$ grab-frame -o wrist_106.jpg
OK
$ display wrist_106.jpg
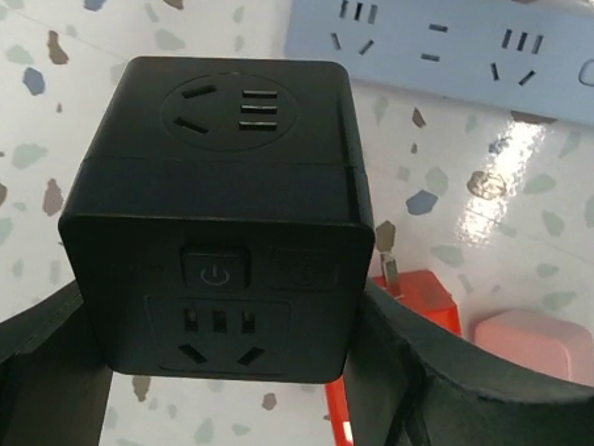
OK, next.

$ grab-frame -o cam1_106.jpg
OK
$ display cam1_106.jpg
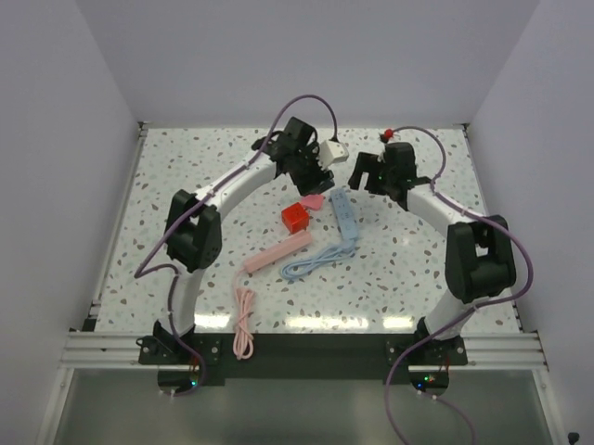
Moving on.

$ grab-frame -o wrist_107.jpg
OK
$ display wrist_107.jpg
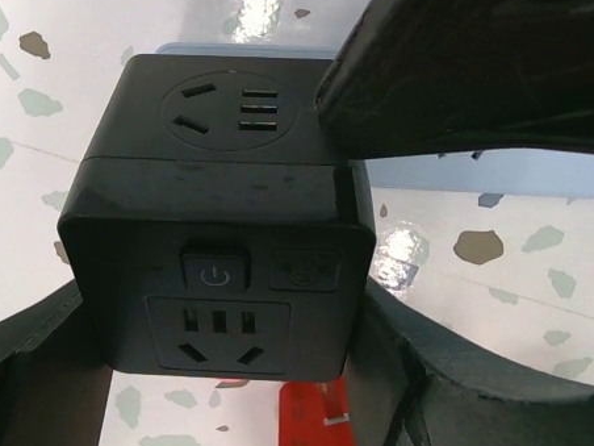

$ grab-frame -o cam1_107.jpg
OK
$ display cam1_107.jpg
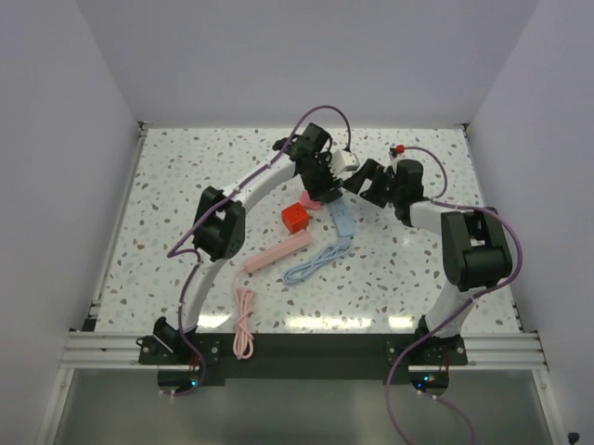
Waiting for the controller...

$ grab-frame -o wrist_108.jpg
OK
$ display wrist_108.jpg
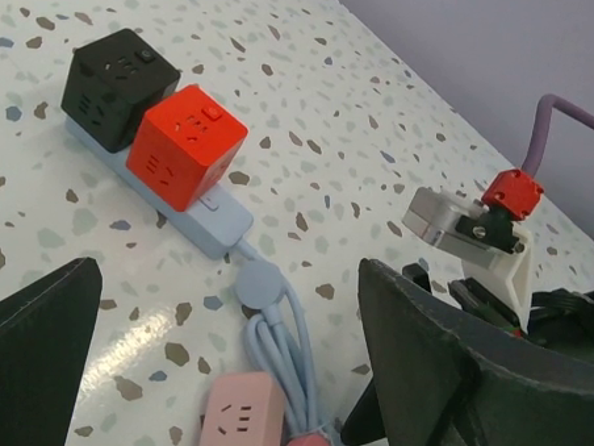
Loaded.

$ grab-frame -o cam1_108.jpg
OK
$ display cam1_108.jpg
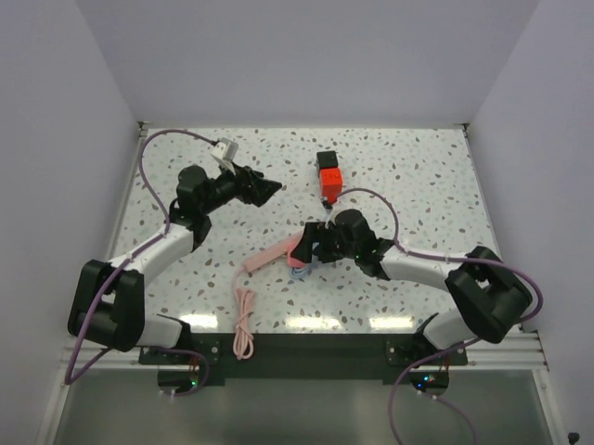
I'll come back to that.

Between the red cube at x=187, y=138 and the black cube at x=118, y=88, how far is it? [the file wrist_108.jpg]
The distance is about 59 millimetres.
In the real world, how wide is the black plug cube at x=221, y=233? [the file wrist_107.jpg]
About 56 millimetres.
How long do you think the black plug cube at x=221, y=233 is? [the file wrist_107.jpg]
Around 80 millimetres, longest side.
